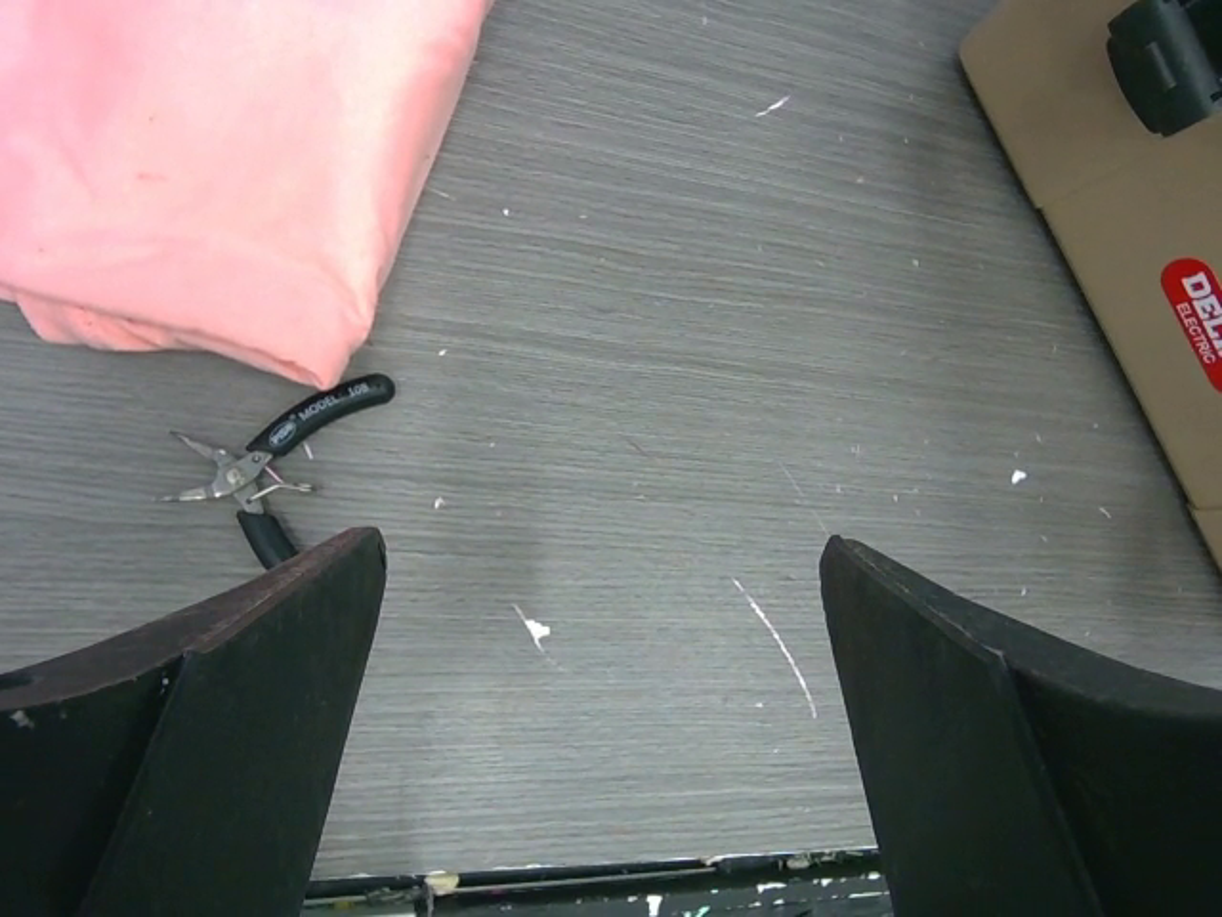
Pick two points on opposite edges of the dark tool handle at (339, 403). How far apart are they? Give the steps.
True size ~ 6.0 cm
Edge pixels: (249, 450), (388, 378)
Size in the image = sqrt((388 - 249)**2 + (450 - 378)**2) = 157 px
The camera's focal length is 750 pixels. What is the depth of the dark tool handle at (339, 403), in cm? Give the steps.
Depth = focal length * true size / size in the image = 750 * 6.0 / 157 = 28.7 cm
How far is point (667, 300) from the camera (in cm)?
36.0
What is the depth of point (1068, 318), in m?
0.434
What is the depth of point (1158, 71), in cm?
27.2
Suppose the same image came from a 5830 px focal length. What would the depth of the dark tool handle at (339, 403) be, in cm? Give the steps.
Depth = focal length * true size / size in the image = 5830 * 6.0 / 157 = 222.8 cm
